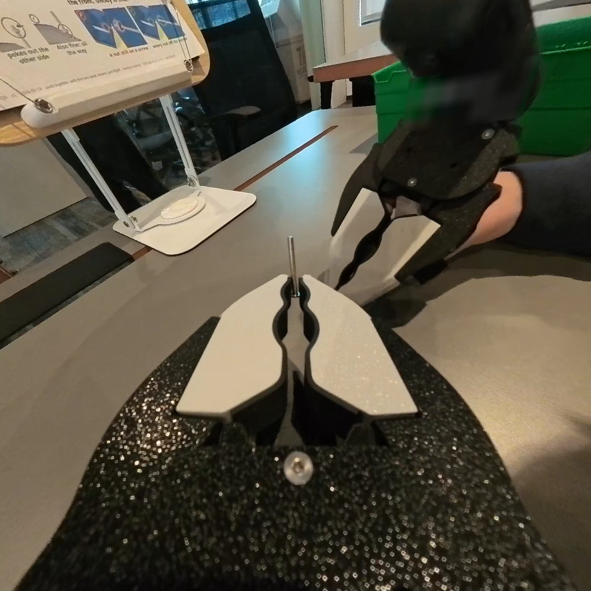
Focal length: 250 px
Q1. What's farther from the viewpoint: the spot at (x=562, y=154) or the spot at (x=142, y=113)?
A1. The spot at (x=142, y=113).

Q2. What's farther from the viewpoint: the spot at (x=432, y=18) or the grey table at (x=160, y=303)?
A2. The grey table at (x=160, y=303).

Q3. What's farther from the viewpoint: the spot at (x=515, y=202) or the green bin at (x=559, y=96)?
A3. The green bin at (x=559, y=96).

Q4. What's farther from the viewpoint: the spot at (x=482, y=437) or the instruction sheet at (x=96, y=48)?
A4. The instruction sheet at (x=96, y=48).

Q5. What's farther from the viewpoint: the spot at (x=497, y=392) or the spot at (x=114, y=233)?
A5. The spot at (x=114, y=233).

